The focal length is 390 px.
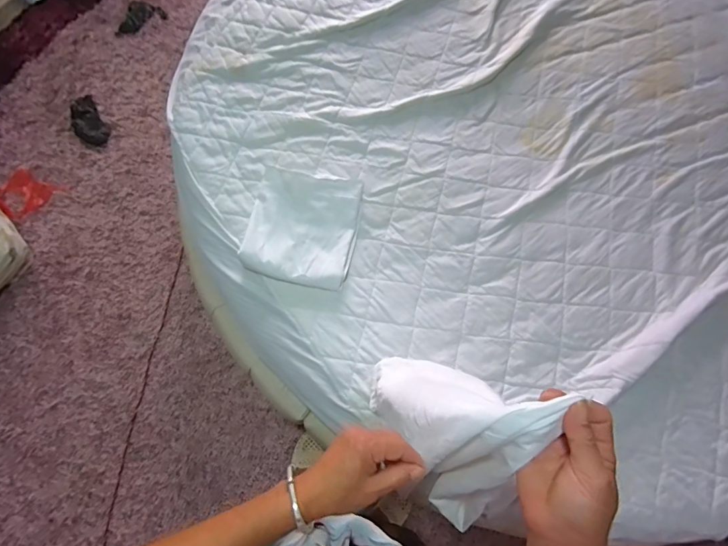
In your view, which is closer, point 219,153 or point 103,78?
point 219,153

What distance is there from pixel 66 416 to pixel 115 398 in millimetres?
163

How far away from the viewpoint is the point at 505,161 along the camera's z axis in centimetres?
100.6

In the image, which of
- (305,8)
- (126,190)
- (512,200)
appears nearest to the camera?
(512,200)

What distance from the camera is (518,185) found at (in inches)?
38.65

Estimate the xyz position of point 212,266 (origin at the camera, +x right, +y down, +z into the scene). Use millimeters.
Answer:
(-372, -14, 969)

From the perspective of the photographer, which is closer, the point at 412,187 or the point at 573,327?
the point at 573,327

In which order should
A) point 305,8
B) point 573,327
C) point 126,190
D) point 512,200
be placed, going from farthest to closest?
1. point 126,190
2. point 305,8
3. point 512,200
4. point 573,327

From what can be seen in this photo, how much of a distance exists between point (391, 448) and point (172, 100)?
1.032 meters

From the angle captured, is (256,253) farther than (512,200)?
No

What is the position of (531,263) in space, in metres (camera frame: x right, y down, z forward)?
(0.388, -0.021, 0.916)

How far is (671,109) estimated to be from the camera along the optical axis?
3.530 feet

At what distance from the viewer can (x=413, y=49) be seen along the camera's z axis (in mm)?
1095

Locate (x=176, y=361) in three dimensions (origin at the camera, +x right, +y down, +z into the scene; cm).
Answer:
(-62.2, 29.6, 130.6)

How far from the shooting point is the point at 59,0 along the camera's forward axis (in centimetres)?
162.9

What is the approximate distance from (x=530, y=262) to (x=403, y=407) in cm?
52.3

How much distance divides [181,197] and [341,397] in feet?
2.111

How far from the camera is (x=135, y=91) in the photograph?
5.260ft

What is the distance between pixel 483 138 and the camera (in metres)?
1.022

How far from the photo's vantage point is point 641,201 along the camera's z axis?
38.65 inches

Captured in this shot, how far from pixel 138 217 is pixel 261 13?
2.747ft

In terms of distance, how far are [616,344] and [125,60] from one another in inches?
76.57

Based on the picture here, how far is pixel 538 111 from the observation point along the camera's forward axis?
1.057m
